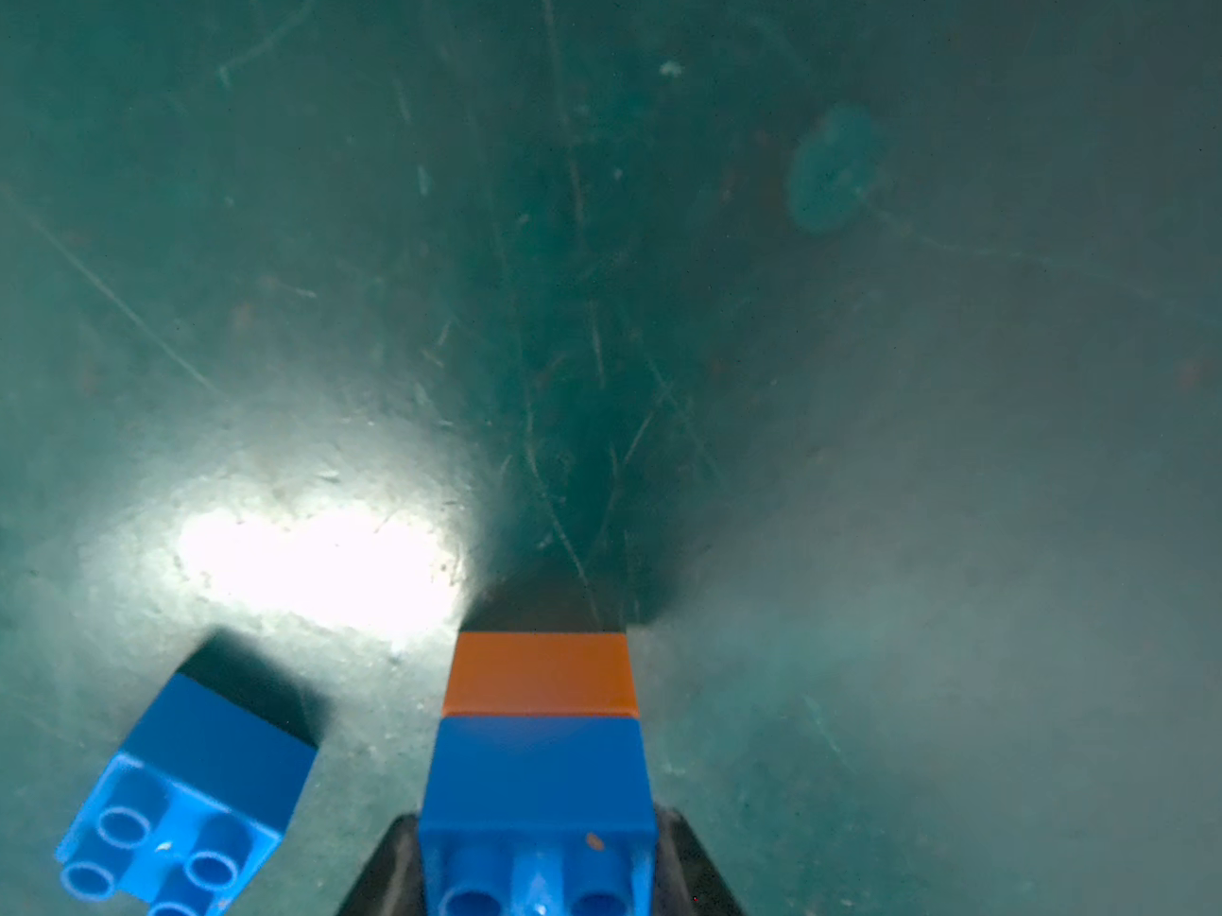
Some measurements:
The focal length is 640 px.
Seen by the camera, which item is not farther right, the short blue brick located at (x=182, y=819) or the orange brick located at (x=517, y=673)?
=> The short blue brick.
Which direction, right or left as seen in the image, should the orange brick located at (x=517, y=673) be nudged to get it farther from the short blue brick located at (x=182, y=819)?
=> Right.
